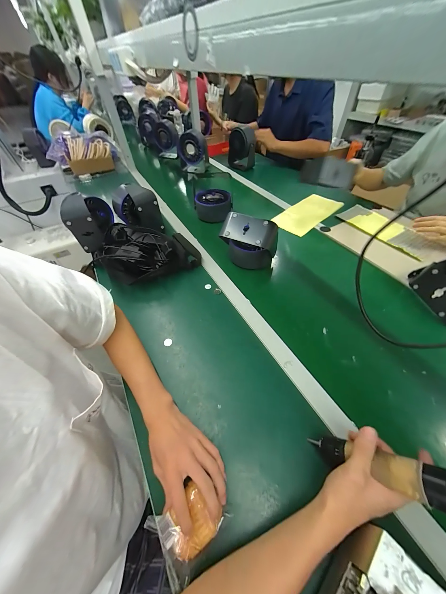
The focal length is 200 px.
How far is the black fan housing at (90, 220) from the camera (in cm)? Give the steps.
Edge pixels: (64, 198), (102, 246)
Actual span ≈ 19.9 cm
Span in pixels = √((102 − 64)² + (246 − 198)²) = 61 px
Depth = focal length × actual span ÷ span in pixels = 200 × 19.9 ÷ 61 = 65.2 cm
